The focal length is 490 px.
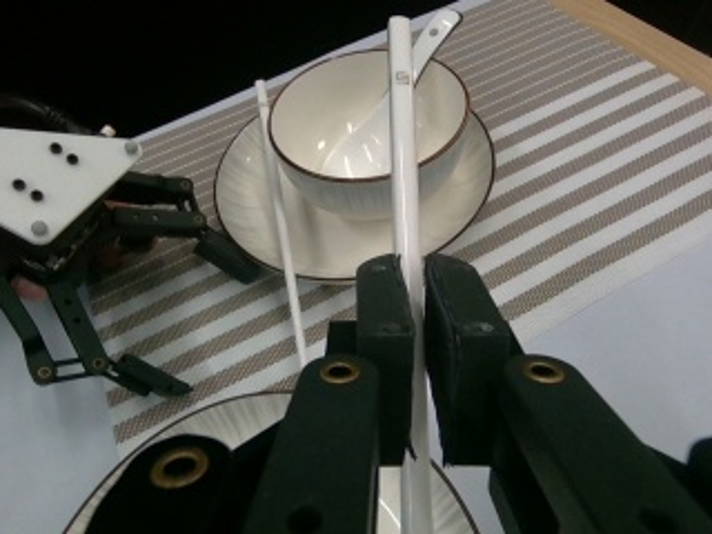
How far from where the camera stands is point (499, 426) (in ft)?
0.245

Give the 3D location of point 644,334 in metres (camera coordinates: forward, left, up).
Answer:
(0.250, -0.153, -0.036)

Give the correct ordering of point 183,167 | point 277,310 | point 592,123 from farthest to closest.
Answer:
1. point 183,167
2. point 592,123
3. point 277,310

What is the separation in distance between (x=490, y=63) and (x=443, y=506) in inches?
13.61

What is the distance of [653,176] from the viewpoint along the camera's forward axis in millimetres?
308

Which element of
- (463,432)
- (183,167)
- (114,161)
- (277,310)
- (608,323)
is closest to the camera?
(463,432)

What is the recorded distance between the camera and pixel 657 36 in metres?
0.412

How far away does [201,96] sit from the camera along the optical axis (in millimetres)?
501

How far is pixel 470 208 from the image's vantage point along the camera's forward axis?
0.936 ft

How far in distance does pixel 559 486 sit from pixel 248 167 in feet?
1.039

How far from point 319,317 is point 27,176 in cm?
15.6

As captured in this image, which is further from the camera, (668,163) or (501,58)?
(501,58)

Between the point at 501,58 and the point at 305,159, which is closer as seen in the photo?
the point at 305,159

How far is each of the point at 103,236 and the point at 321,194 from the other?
0.117m

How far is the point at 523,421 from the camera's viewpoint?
0.208 ft

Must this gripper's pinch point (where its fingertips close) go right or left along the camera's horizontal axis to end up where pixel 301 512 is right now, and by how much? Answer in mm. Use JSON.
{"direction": "left", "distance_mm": 18}

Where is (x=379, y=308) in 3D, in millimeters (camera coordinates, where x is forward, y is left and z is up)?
(84, -4, -7)

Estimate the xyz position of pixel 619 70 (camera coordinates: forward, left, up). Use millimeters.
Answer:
(371, -207, 155)

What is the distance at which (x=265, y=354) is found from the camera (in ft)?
0.908

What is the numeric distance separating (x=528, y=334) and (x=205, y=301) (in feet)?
0.634

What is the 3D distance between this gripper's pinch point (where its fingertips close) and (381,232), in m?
0.197

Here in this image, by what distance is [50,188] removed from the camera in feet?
0.646

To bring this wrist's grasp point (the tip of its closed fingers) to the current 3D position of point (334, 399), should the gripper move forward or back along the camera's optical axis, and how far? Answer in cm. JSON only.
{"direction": "back", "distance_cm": 4.6}

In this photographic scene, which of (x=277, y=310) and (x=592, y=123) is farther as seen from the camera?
(x=592, y=123)

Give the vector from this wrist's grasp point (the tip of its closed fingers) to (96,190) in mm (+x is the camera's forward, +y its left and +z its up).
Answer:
(93, 121, 39)

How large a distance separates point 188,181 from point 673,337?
0.281 metres

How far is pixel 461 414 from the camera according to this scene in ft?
0.254
